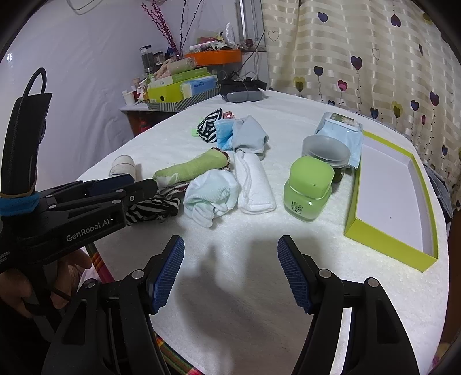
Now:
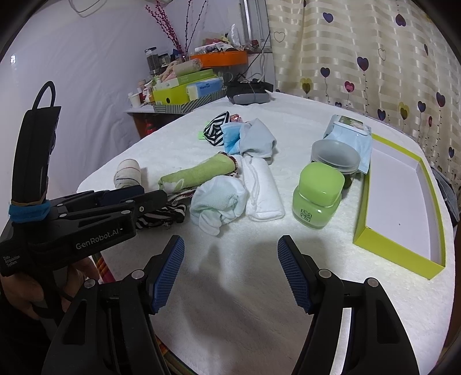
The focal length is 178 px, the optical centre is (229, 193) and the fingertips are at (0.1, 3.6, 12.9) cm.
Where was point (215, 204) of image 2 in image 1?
[208, 196]
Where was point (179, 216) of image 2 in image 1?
[173, 210]
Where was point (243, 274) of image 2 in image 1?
[237, 265]
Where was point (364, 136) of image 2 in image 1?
[355, 132]
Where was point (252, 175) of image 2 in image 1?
[244, 170]
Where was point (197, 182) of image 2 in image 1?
[190, 176]
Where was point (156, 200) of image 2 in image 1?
[147, 190]
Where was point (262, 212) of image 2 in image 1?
[254, 205]
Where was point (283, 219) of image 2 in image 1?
[274, 211]
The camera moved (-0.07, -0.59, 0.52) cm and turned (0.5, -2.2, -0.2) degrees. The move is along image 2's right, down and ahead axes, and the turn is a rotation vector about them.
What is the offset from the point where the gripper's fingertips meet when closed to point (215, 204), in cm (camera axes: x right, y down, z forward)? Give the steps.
Match in image 1: (208, 196)
Lens distortion: small
Corrected for the turn = (208, 196) rotated by (-0.5, 2.2, 0.2) degrees = (215, 197)
Disparity in y = 197 − 204 = -7 px, too small to triangulate
Depth ≈ 18.2 cm
Right of the camera = (x − centre x) × depth / focal length = (215 − 229) × 18.2 / 178 = -1.4 cm
Down from the camera = (y − centre y) × depth / focal length = (204 − 193) × 18.2 / 178 = 1.1 cm
Offset = (right, down, depth) − fingertips = (-1.4, 1.1, 18.2) − (0.1, 3.6, 12.9) = (-1.5, -2.5, 5.3) cm
Is that point where the fingertips would close? no
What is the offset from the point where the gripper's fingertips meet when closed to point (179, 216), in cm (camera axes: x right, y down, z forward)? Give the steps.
Match in image 1: (173, 210)
Lens distortion: small
Corrected for the turn = (173, 210) rotated by (-0.5, 2.2, 0.2) degrees = (180, 211)
Disparity in y = 211 − 216 = -5 px, too small to triangulate
Depth ≈ 20.3 cm
Right of the camera ≈ -5.9 cm
Down from the camera ≈ 2.8 cm
Offset = (right, down, depth) − fingertips = (-5.9, 2.8, 20.3) − (0.1, 3.6, 12.9) = (-6.0, -0.8, 7.4) cm
Is that point where the fingertips would close? no
